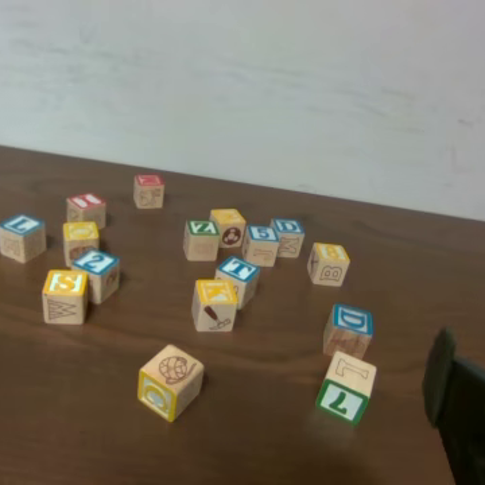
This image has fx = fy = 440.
**Ignoring left-right and up-down, how far ahead of the fingers along the gripper's pointing direction is the skewed yellow cube near (171, 372)?
1) 3.6 cm
2) 14.1 cm
3) 7.2 cm
4) 1.9 cm**
2) 14.1 cm

**How far must the arm move sideways so the gripper is aligned with the skewed yellow cube near (171, 372)?
1) left by 2.1 cm
2) right by 2.1 cm**
1) left by 2.1 cm

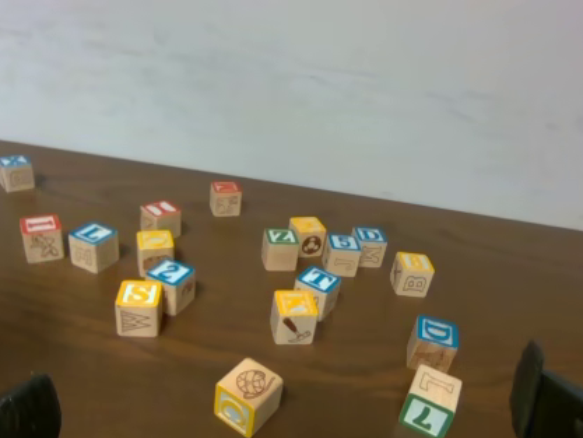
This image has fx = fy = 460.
**Ignoring left-right and up-down, how far ahead of the fingers along the gripper's pointing direction is the skewed yellow cube near (137, 307)?
1) 14.3 cm
2) 20.4 cm**
2) 20.4 cm

**How far must the arm move sideways so the gripper is aligned with the skewed yellow cube near (137, 307)?
1) left by 10.5 cm
2) right by 10.5 cm**
1) left by 10.5 cm

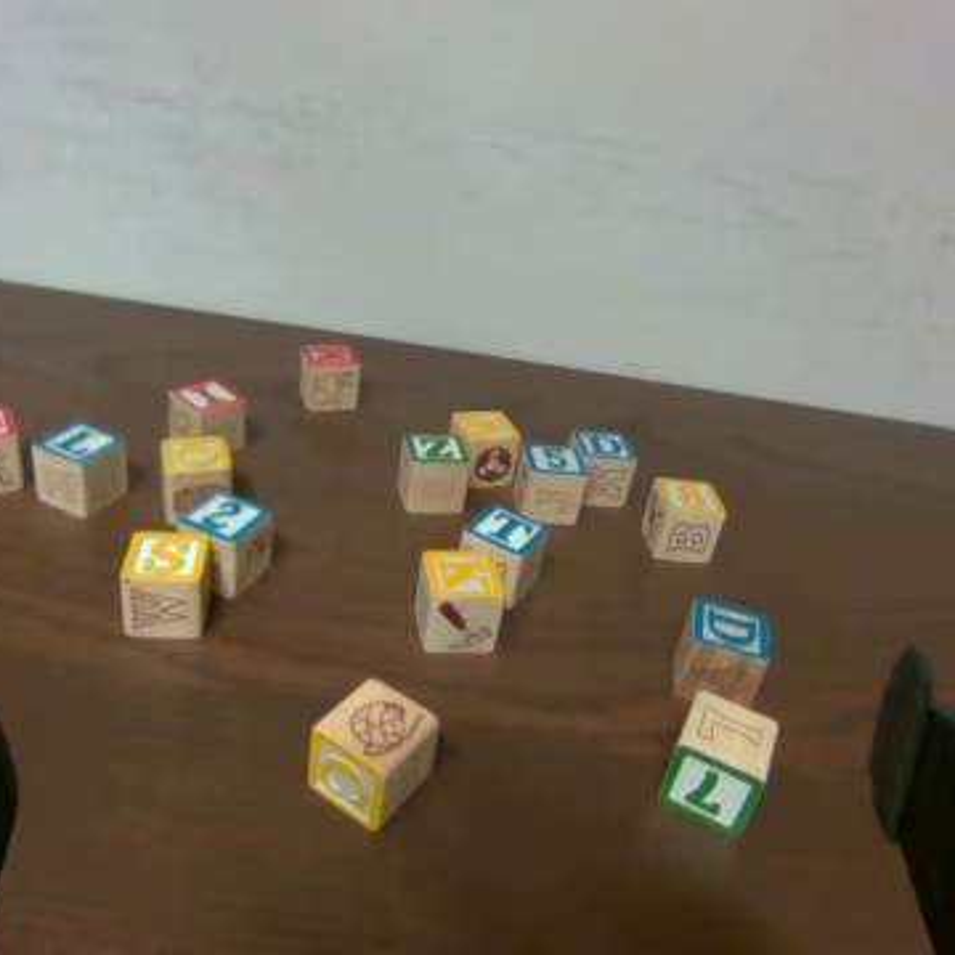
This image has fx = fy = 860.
**Ignoring left-right and up-down, how far ahead of the fingers along the gripper's pointing direction is the skewed yellow cube near (163, 579)?
1) 20.4 cm
2) 37.5 cm**
1) 20.4 cm

**How far must the arm move sideways so the gripper is aligned with the skewed yellow cube near (163, 579)?
1) left by 10.5 cm
2) right by 10.5 cm**
1) left by 10.5 cm

